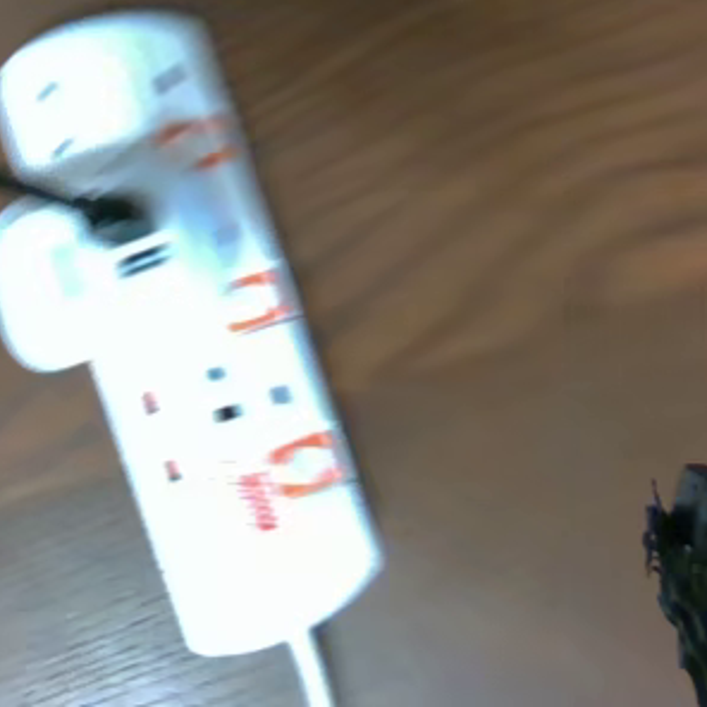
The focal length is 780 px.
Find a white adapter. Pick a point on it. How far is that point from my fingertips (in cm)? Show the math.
Where the fingertips would meet: pixel (246, 556), depth ≈ 9.5 cm
White adapter: pixel (168, 309), depth ≈ 22.0 cm
Forward = object depth − fingertip depth = 22.0 − 9.5 = 12.5 cm
Right of the fingertips ≈ -2.2 cm
Down from the fingertips ≈ -2.4 cm
Total distance = √(forward² + right² + down²) = √(12.5² + (-2.2)² + (-2.4)²) = 12.9 cm
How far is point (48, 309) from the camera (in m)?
0.218
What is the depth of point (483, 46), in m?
0.280
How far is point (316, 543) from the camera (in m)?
0.245
